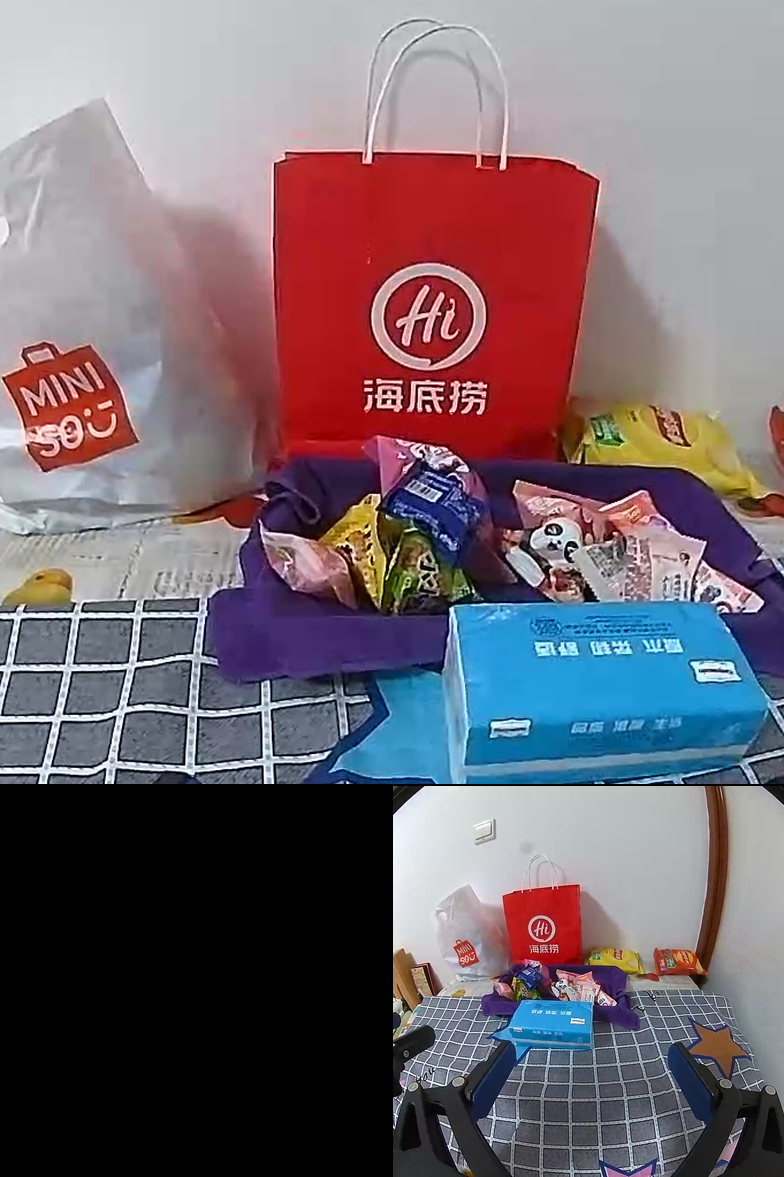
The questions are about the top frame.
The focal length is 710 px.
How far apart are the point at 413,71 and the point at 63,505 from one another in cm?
44.3

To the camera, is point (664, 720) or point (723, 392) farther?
point (723, 392)

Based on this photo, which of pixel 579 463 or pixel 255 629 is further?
pixel 579 463

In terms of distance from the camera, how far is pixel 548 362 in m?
0.540

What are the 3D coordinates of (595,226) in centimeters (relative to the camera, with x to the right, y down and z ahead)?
(17.6, -15.5, 61.3)

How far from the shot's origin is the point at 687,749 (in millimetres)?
295

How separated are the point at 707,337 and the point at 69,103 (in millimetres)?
632

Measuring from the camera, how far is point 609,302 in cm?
64.1

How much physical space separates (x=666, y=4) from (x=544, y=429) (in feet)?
1.317

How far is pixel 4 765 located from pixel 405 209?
0.433 meters

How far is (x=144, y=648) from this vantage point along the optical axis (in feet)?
1.292

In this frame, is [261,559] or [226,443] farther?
[226,443]

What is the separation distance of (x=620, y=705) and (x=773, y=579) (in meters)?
0.197

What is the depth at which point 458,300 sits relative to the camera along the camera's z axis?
524 millimetres

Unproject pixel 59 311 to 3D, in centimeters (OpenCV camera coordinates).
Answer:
(-22.8, -6.7, 45.3)

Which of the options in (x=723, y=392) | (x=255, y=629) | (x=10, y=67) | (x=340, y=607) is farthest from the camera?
(x=723, y=392)

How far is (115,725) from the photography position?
0.336 metres

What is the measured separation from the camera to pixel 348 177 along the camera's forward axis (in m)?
0.486

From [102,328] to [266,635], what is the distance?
24.4 cm

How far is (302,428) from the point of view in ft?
1.849

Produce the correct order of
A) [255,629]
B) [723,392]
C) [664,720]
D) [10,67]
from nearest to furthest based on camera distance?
1. [664,720]
2. [255,629]
3. [10,67]
4. [723,392]

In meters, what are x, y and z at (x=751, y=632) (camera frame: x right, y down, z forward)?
(0.220, 0.139, 0.375)

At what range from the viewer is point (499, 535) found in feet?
1.507
